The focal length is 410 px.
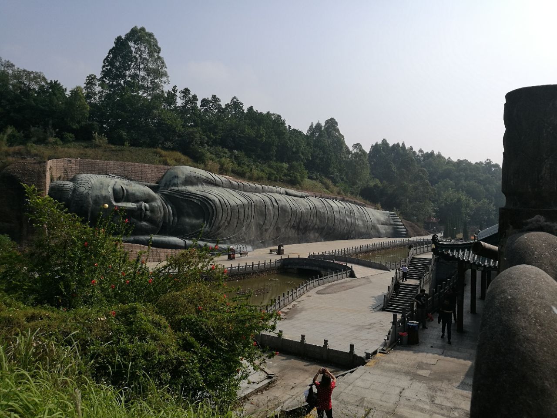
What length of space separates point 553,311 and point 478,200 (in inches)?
2875

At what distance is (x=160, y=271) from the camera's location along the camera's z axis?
7832 mm

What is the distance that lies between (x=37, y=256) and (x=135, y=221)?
1454 cm

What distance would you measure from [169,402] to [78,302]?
10.0 ft

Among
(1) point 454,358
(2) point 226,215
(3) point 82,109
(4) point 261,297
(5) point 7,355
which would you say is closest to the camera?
(5) point 7,355

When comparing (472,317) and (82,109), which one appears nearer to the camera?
(472,317)

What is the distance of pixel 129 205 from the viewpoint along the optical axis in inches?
824

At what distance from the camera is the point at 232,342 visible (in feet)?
19.3

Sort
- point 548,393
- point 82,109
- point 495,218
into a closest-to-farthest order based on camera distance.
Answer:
point 548,393, point 82,109, point 495,218

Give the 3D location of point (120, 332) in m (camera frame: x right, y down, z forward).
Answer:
(-1.92, 1.50, 5.05)

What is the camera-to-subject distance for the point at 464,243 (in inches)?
336

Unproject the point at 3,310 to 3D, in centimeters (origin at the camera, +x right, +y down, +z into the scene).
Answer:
(-331, 122, 498)

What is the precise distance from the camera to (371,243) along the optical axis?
34.5 m

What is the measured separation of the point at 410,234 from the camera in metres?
42.6

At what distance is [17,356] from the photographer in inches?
162

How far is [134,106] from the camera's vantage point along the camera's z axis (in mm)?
35781

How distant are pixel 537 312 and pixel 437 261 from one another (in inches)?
705

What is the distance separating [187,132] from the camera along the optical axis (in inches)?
1430

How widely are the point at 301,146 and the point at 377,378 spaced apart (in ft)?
150

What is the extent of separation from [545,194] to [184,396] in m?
4.58

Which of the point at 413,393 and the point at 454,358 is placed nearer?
the point at 413,393

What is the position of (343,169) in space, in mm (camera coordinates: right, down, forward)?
(9261, -5630, 58625)

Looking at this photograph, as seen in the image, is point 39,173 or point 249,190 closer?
point 39,173
